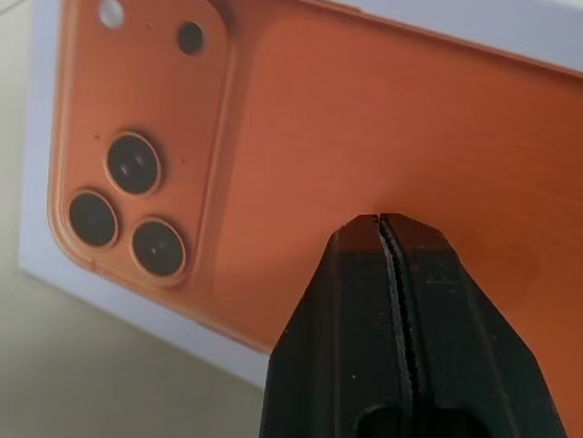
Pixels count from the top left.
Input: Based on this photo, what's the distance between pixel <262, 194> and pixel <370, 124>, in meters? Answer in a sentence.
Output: Measured in 3D, the distance from pixel <262, 194> to pixel <370, 124> is 0.027m.
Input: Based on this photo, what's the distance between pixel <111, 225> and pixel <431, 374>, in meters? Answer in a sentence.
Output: Measured in 3D, the distance from pixel <111, 225> to pixel <431, 374> is 0.090m.
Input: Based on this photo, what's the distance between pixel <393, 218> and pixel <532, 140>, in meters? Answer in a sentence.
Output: Measured in 3D, the distance from pixel <393, 218> to pixel <532, 140> is 0.026m.
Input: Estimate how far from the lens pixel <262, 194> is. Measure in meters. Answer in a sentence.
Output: The depth of pixel <262, 194> is 0.112m.
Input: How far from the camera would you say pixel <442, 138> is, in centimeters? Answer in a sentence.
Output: Seen from the camera, pixel <442, 138> lies at a depth of 9.3cm.
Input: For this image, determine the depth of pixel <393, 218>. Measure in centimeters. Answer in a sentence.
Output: The estimated depth of pixel <393, 218> from the camera is 9.4cm.
